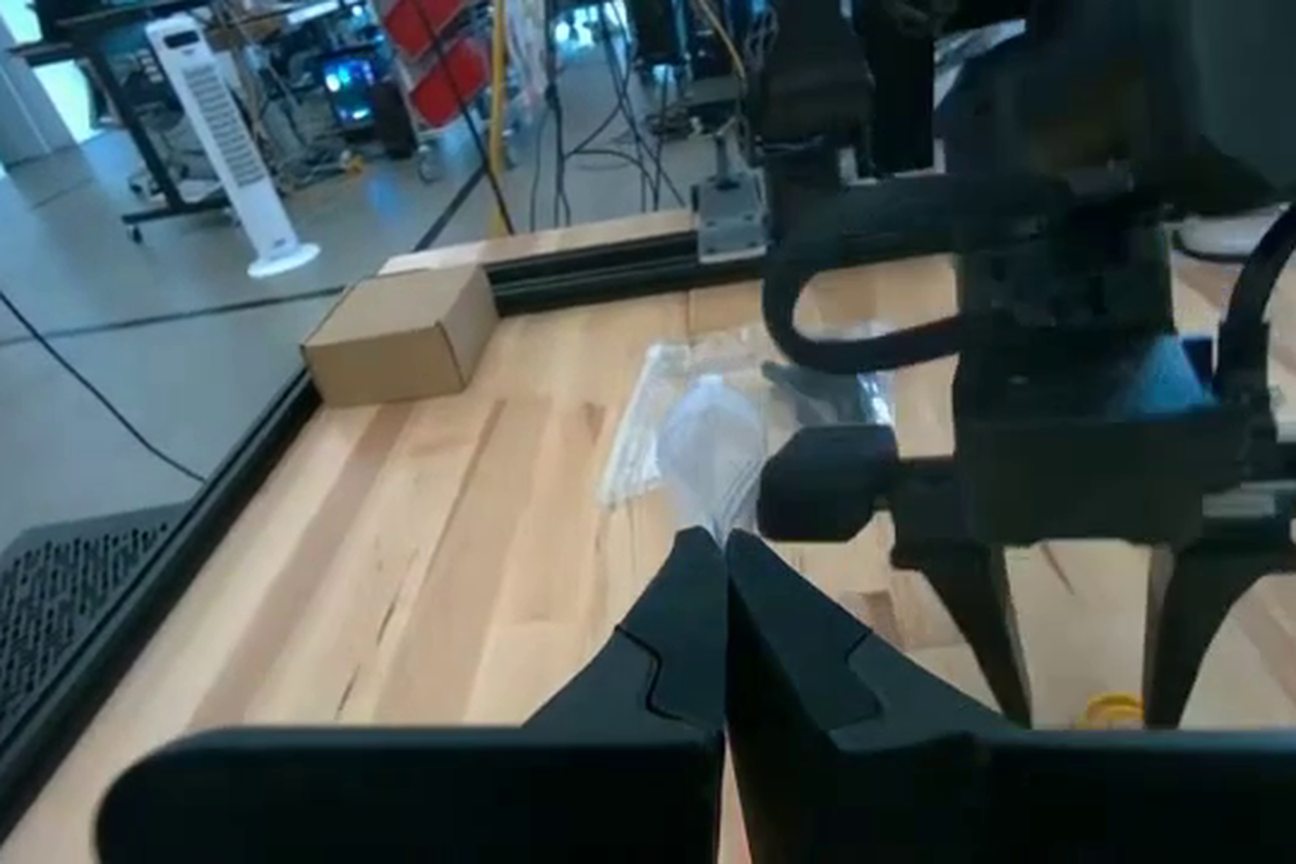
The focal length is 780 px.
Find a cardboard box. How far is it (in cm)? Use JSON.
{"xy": [397, 339], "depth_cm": 51.6}
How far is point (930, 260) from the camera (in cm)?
56.5
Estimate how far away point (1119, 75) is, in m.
0.147
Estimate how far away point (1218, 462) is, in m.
0.157
